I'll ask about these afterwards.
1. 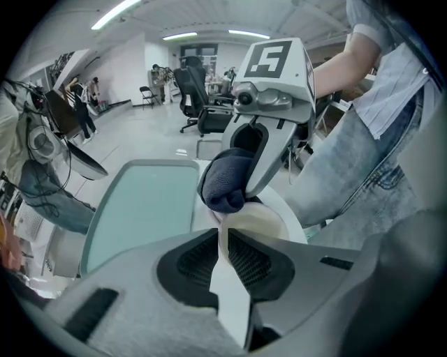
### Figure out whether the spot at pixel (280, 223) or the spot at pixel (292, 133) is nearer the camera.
the spot at pixel (292, 133)

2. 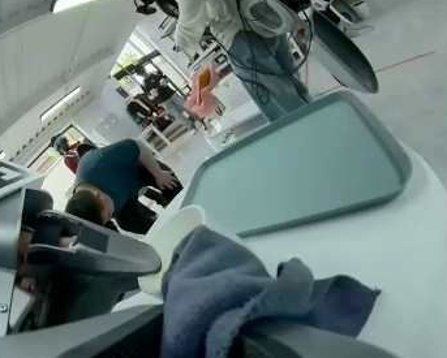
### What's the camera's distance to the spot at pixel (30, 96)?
2280 millimeters

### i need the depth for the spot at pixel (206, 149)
2783 millimeters

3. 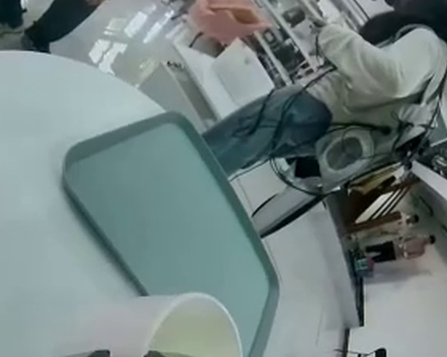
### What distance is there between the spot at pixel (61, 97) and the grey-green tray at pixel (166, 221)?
169 millimeters

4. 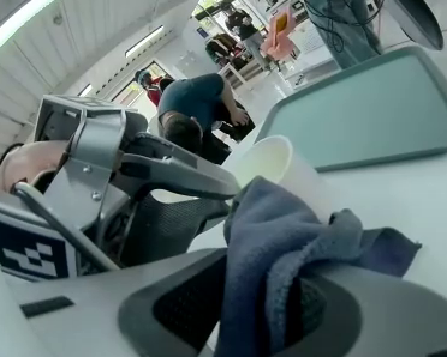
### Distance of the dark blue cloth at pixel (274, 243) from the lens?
82 millimeters

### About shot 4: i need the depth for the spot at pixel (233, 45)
3835 millimeters

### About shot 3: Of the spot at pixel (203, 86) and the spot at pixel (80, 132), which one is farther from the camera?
the spot at pixel (203, 86)

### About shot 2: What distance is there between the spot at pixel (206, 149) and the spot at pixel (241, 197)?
2534 millimeters

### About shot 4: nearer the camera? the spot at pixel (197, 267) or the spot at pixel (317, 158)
the spot at pixel (197, 267)

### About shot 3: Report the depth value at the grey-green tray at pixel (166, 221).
252 millimeters

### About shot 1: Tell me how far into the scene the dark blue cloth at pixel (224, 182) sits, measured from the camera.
106 millimeters

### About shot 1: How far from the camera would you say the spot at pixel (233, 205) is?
106 millimeters

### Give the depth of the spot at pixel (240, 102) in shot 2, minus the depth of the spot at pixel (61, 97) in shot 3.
1297 millimeters

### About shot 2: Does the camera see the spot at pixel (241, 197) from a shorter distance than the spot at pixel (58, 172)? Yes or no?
yes

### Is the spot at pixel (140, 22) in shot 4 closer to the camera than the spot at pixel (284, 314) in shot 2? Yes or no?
no

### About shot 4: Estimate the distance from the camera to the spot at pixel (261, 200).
111 millimeters

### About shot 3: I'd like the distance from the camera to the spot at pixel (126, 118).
271 millimeters

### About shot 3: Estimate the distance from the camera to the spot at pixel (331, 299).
3358 millimeters

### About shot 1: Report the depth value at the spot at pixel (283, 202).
229 millimeters

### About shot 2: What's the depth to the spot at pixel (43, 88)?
2458 millimeters

